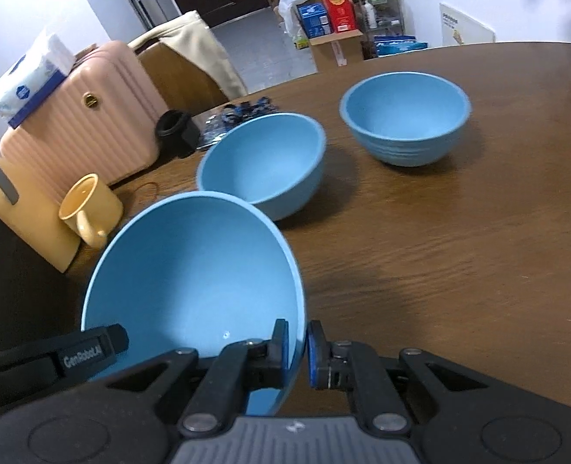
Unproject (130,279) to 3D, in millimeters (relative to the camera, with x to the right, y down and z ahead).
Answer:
(-98, 29, 184)

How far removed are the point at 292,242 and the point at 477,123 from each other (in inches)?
12.00

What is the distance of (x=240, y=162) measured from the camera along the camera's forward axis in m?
0.401

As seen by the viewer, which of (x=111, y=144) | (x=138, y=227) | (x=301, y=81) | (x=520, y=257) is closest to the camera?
(x=138, y=227)

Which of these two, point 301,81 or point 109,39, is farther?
point 109,39

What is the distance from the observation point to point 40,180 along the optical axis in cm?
49.0

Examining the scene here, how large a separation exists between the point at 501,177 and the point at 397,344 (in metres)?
0.232

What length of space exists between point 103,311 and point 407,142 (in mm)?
291

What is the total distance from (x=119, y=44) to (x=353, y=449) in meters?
0.613

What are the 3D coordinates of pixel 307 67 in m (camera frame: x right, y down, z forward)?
(0.156, -1.249, 2.208)

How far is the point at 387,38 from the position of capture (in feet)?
5.349

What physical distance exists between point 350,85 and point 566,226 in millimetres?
399

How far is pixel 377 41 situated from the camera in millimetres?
1624

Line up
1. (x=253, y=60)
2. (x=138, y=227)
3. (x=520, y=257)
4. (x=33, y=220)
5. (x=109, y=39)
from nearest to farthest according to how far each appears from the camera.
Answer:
(x=138, y=227) < (x=520, y=257) < (x=33, y=220) < (x=109, y=39) < (x=253, y=60)

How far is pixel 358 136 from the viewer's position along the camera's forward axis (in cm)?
33.1

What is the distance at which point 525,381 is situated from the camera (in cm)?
19.2

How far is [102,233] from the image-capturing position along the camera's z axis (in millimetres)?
457

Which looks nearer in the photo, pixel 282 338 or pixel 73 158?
pixel 282 338

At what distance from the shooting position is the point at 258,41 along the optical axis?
2.921 meters

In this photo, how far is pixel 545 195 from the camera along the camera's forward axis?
277mm

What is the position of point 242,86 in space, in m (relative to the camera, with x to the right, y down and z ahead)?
(-0.105, -0.348, 0.711)

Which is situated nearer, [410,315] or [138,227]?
[138,227]

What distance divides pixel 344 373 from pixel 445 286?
0.729 ft
